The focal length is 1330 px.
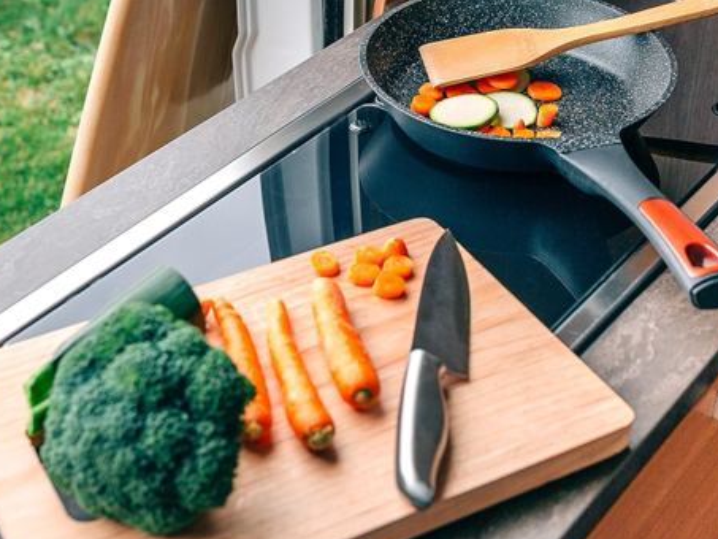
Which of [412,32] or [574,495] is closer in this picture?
[574,495]

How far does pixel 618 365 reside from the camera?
852 millimetres

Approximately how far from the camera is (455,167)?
1040 mm

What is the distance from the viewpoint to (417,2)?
3.68ft

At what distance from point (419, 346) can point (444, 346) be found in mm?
16

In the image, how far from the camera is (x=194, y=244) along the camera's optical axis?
94 centimetres

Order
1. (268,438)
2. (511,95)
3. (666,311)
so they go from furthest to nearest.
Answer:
(511,95), (666,311), (268,438)

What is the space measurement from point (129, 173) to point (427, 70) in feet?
0.85

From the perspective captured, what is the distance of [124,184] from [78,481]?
0.39 meters

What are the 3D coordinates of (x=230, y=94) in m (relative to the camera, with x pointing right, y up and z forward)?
(-0.15, 0.21, 1.59)

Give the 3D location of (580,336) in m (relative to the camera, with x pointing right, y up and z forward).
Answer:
(0.14, -0.04, 0.86)

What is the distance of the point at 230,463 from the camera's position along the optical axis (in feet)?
2.16

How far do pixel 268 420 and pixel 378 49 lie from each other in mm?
439

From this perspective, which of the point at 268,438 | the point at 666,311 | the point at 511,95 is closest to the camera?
the point at 268,438

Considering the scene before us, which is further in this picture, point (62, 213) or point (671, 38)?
point (671, 38)

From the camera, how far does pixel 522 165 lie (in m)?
1.01

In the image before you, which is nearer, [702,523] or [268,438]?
[268,438]

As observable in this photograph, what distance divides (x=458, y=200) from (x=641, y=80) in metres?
0.22

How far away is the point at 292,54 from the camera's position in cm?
144

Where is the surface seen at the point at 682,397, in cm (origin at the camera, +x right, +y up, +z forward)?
(20, -8, 83)

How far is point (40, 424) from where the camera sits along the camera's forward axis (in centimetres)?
73

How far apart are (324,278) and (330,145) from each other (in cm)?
22

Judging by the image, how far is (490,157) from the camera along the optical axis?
3.30 feet
